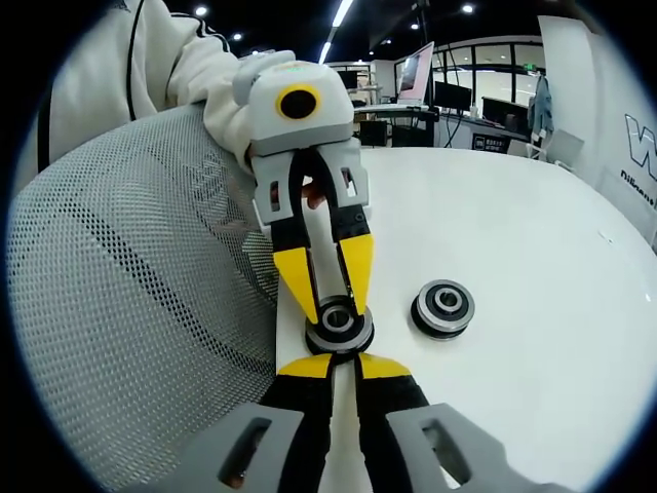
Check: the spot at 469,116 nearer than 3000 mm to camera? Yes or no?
yes
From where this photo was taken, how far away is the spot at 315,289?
131 mm
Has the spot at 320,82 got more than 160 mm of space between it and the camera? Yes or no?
no
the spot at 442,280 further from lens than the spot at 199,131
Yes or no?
no
